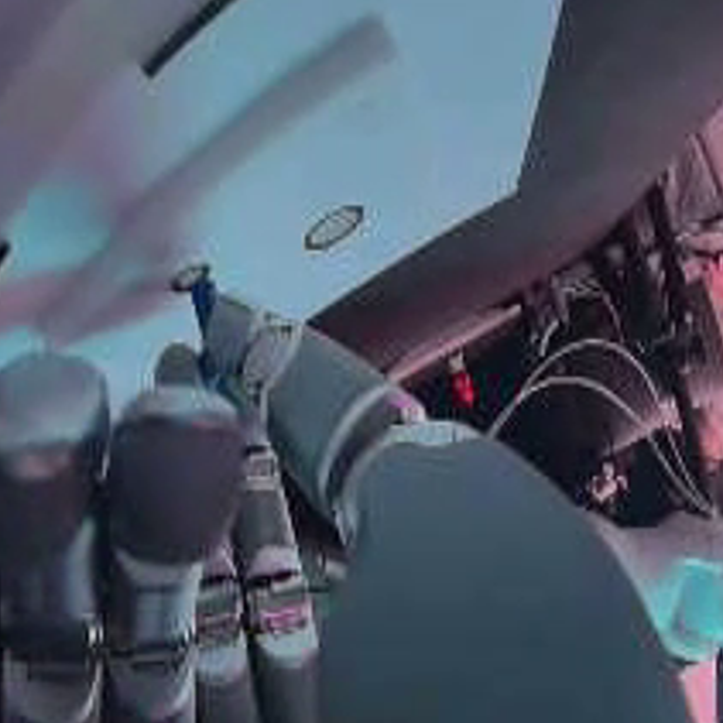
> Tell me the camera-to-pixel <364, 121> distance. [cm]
about 12.3cm
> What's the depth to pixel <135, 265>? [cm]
about 11.5cm
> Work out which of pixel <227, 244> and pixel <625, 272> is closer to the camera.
pixel <227, 244>
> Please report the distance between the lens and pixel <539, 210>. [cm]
about 31.1cm
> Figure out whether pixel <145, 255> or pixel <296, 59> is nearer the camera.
pixel <296, 59>
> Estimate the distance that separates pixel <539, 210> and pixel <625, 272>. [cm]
about 36.7cm
